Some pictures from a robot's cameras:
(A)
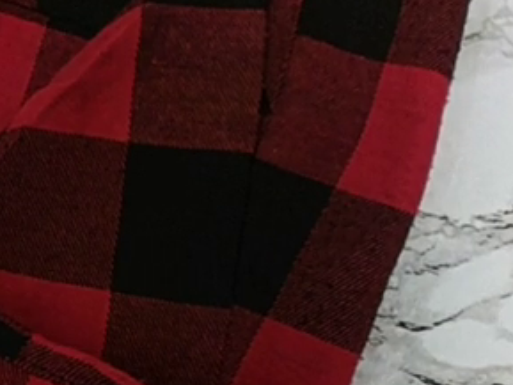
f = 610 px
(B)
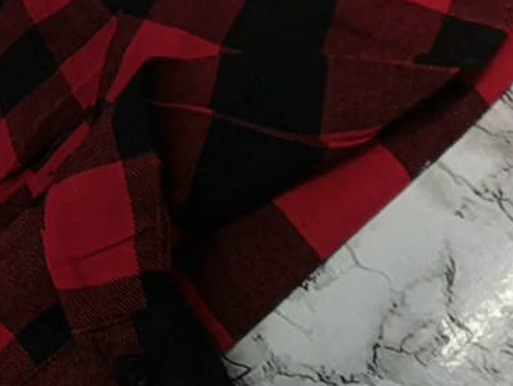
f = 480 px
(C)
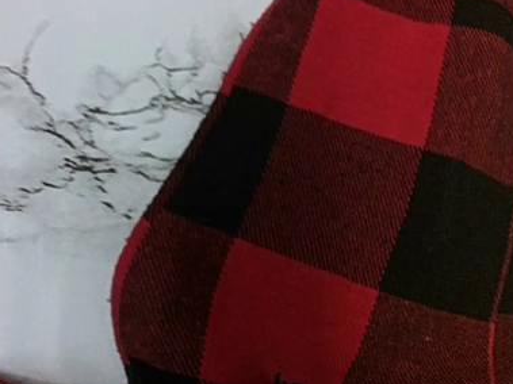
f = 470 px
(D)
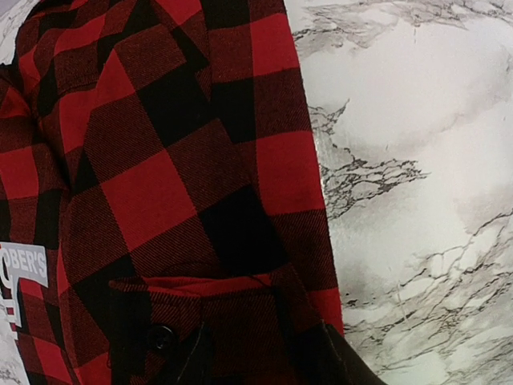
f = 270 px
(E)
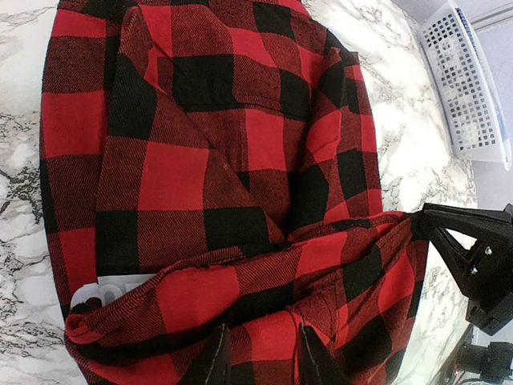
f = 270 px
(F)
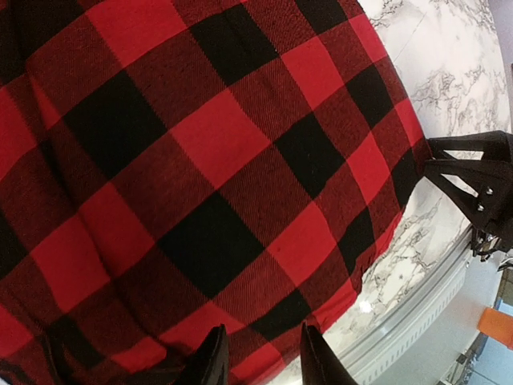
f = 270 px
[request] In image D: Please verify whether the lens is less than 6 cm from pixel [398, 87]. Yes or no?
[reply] no
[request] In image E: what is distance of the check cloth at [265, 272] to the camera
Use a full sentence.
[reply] The camera is separated from the check cloth at [265, 272] by 14 cm.
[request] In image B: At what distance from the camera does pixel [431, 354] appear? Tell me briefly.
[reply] The picture puts pixel [431, 354] at a depth of 13 cm.
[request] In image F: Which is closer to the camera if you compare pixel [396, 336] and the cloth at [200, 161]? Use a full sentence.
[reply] Weighing pixel [396, 336] against the cloth at [200, 161] for camera distance, the nearer is the cloth at [200, 161].
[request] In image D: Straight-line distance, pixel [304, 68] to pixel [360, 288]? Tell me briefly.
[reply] As the crow flies, pixel [304, 68] to pixel [360, 288] is 12 cm.
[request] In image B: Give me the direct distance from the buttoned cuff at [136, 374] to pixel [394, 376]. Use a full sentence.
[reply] The distance from the buttoned cuff at [136, 374] to pixel [394, 376] is 8 cm.
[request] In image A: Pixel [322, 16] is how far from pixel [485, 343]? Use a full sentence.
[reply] In the real scene, pixel [485, 343] and pixel [322, 16] are separated by 10 cm, point to point.
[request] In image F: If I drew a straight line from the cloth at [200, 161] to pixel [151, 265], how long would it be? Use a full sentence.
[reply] The distance separating the cloth at [200, 161] and pixel [151, 265] is roughly 6 cm.
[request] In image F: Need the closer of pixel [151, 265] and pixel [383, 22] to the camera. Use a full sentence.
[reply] Looking at pixel [151, 265] and pixel [383, 22], what sits nearer the lens is pixel [151, 265].
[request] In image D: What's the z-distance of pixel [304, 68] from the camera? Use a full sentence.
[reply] Relative to the camera, pixel [304, 68] sits at a depth of 14 cm.
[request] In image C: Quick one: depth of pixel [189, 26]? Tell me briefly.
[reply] Looking through the camera, pixel [189, 26] is about 13 cm away.
